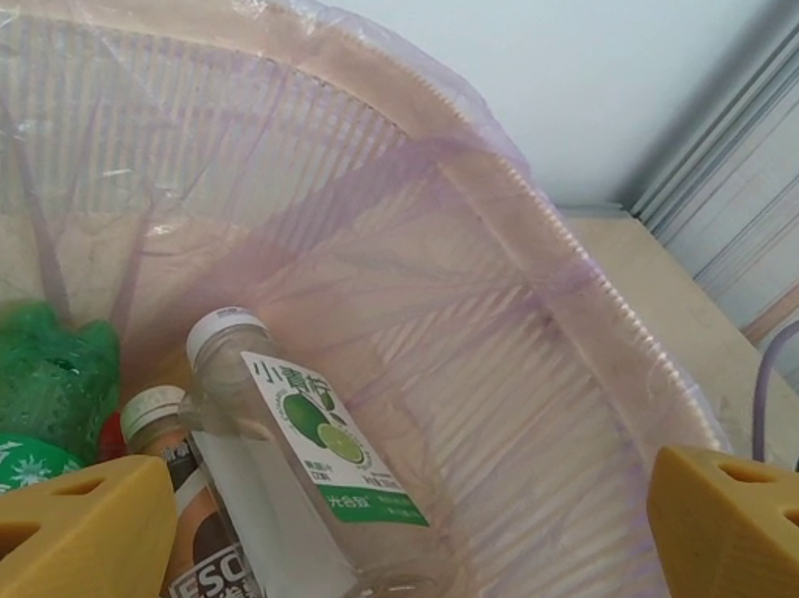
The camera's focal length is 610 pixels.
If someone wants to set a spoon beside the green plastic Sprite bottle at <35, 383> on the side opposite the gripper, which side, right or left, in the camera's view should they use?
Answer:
left
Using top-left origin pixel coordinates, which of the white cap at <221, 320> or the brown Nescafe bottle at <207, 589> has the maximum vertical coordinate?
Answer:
the brown Nescafe bottle
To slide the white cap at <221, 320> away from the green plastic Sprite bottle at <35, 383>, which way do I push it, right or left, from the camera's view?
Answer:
right
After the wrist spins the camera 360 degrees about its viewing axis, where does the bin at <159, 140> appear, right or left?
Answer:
left
